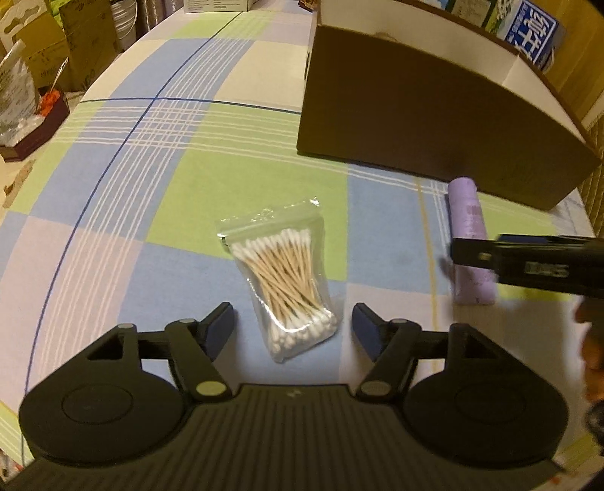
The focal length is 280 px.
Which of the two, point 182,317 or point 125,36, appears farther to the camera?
point 125,36

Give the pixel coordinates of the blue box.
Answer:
(535, 32)

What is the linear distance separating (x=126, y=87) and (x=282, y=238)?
0.29 metres

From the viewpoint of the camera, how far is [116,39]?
822mm

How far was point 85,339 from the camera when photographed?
0.14 m

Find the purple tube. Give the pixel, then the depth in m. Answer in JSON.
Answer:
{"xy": [467, 217], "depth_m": 0.201}

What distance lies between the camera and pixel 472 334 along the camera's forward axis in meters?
0.08

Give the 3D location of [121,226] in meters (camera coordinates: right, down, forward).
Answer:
(-0.133, -0.011, 0.187)

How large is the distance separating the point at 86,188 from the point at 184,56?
23.4 centimetres

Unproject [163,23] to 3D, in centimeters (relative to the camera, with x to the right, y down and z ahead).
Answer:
(-24.4, -40.1, 36.4)

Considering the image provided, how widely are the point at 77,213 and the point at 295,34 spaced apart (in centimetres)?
39.6

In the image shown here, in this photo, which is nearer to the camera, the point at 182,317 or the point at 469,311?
the point at 182,317

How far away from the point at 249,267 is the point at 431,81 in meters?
0.17

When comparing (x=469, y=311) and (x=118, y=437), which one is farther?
(x=469, y=311)

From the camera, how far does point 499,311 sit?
18.9cm

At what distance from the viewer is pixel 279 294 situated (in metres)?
0.15

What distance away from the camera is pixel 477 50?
0.954ft

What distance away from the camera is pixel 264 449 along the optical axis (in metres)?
0.04

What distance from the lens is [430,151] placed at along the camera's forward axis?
0.21 meters
